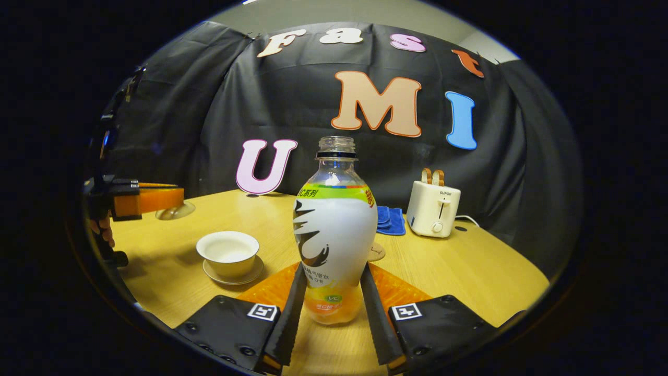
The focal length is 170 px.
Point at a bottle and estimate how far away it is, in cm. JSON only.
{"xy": [335, 214], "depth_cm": 9.8}
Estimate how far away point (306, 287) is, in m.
0.12
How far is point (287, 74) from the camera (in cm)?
61.7
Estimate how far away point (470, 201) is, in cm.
55.6
